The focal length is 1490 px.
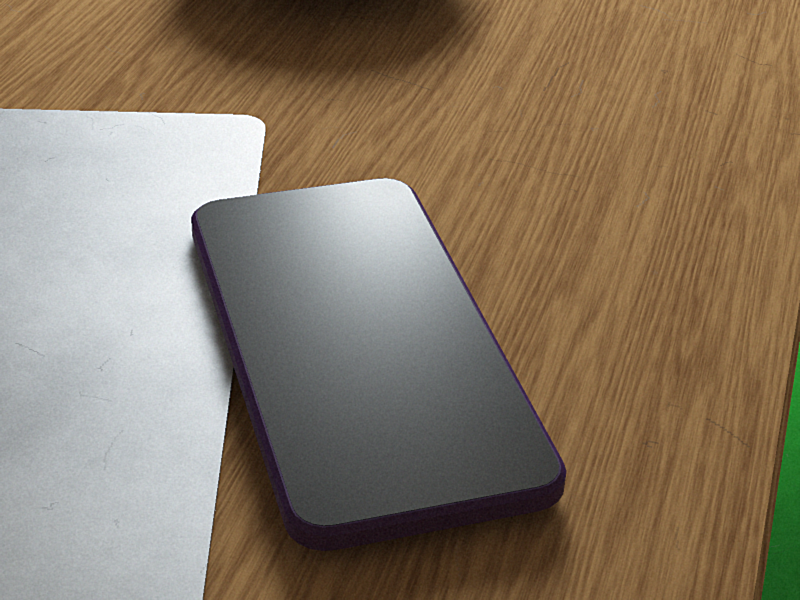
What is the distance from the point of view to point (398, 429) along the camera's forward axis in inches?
15.24

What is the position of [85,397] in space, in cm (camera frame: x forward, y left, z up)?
(40.6, 8.5, -2.6)

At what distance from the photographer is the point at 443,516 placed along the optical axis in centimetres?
36.5

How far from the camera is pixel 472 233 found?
480mm

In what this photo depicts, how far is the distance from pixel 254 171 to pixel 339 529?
17.6cm

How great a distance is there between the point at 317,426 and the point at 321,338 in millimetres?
37

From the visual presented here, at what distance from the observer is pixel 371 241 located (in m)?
0.455

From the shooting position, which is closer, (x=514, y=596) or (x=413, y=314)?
(x=514, y=596)

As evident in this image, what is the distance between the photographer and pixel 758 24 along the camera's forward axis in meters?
0.607

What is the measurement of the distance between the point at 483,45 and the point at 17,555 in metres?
0.304

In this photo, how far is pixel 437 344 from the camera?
41.6 centimetres

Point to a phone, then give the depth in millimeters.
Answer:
(369,367), 407 millimeters

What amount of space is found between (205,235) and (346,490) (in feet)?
0.388

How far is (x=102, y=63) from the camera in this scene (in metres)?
0.563

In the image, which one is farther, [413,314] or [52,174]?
[52,174]

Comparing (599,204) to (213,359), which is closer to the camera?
(213,359)

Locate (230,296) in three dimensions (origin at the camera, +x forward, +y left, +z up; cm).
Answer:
(43.1, 4.9, 0.1)

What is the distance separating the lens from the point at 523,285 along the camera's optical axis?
45.8 cm
